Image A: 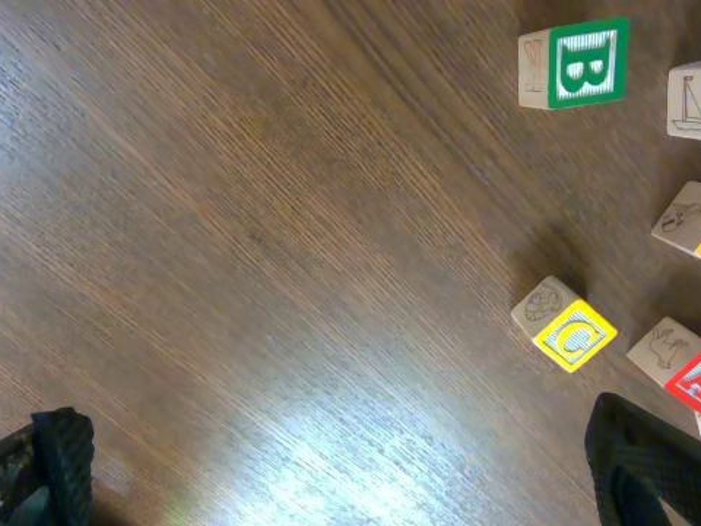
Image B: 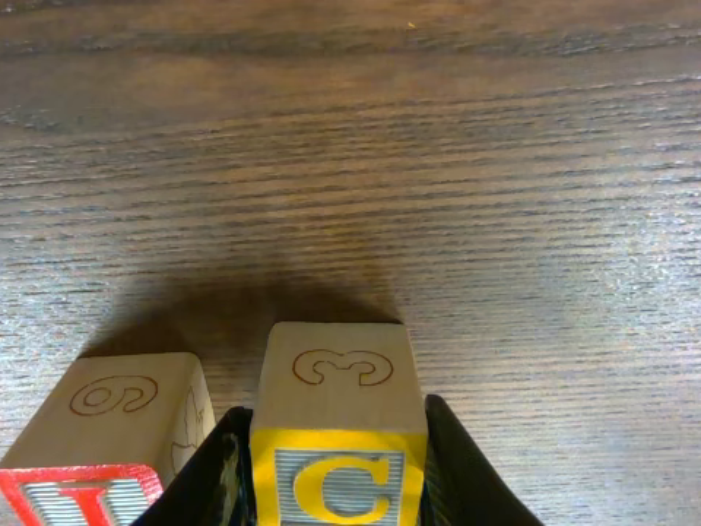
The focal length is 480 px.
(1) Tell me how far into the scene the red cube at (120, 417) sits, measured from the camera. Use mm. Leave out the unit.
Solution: 88
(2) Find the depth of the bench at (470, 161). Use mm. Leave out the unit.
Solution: 86
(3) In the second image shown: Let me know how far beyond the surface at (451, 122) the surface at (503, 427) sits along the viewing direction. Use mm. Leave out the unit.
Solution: 35
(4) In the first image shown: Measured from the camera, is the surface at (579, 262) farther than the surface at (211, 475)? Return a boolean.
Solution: False
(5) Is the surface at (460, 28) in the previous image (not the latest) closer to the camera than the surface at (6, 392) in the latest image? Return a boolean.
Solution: False
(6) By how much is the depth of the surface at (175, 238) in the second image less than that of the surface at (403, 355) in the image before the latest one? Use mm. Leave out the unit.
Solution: 172
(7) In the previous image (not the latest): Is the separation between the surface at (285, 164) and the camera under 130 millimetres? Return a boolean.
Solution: False
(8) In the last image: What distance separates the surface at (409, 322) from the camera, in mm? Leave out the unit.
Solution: 103
